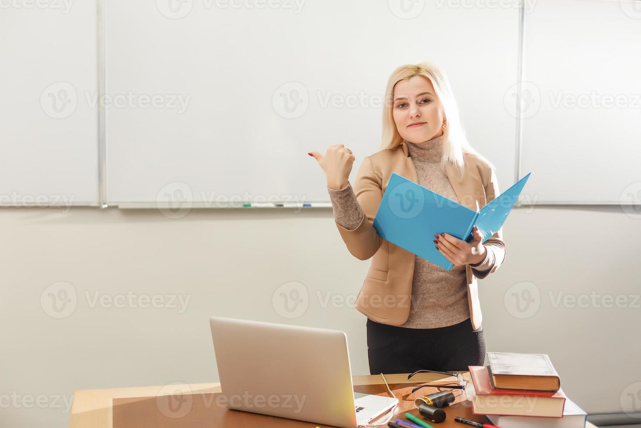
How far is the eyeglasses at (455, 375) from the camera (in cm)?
134.2
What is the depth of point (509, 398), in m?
1.094
